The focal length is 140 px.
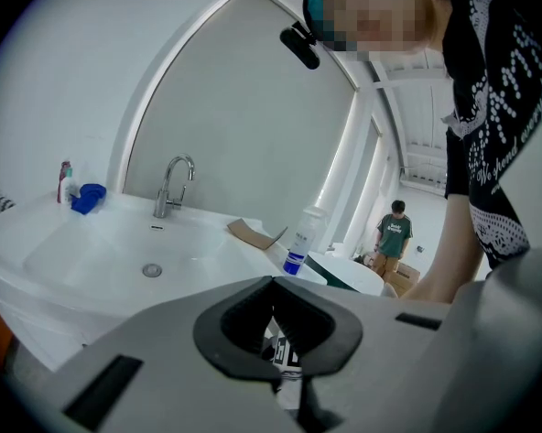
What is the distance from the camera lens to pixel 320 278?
0.43 meters

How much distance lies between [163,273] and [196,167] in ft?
1.82

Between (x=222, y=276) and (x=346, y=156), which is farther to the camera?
(x=346, y=156)

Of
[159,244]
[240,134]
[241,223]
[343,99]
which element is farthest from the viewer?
[343,99]

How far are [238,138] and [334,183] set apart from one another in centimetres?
104.0

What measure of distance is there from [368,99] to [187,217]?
2.11 metres

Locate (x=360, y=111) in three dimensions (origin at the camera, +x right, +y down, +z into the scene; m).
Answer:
(1.013, -1.191, 1.137)

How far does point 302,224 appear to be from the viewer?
16.48 inches

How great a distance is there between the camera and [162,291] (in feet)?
1.05

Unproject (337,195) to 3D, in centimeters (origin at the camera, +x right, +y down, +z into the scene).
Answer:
(67.2, -21.1, 129.2)

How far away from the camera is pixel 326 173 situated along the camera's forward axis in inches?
52.51

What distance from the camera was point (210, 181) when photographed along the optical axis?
2.466ft

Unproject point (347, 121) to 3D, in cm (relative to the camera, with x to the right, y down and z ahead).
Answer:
(87.5, -108.8, 124.1)

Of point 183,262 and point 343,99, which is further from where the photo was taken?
point 343,99

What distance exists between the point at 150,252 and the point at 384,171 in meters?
3.63

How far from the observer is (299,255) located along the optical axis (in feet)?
1.37

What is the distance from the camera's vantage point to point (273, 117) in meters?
0.81

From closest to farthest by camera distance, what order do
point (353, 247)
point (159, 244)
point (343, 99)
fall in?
1. point (159, 244)
2. point (343, 99)
3. point (353, 247)

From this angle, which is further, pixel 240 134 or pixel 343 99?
pixel 343 99

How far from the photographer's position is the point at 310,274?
45.5 centimetres

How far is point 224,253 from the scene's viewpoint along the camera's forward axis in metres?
0.52

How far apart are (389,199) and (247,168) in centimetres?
325.9

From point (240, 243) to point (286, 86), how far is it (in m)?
1.10
